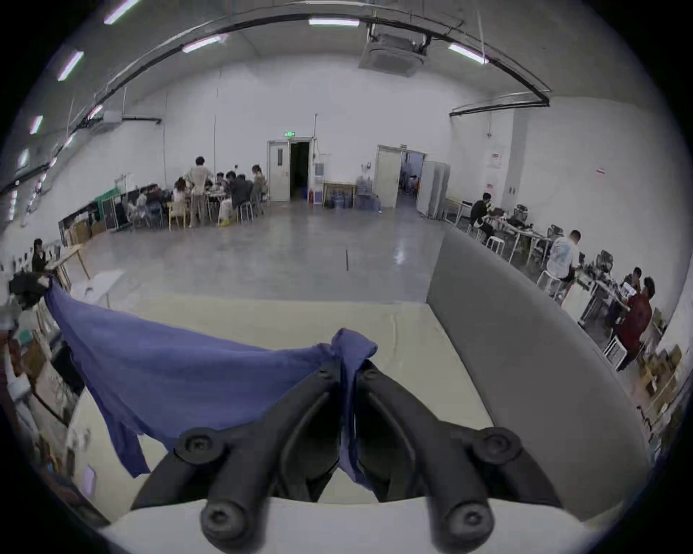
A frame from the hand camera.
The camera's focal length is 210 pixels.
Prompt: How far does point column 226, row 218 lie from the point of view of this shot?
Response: Approx. 394.7 centimeters.

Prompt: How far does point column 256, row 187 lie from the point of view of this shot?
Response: Approx. 431.9 centimeters.

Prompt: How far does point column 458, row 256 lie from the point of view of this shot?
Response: Approx. 91.4 centimeters.

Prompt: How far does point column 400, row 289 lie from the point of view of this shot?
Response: Approx. 231.4 centimeters.

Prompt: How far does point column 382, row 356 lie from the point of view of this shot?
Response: Approx. 87.7 centimeters.

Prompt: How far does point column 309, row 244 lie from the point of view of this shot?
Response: Approx. 330.7 centimeters.

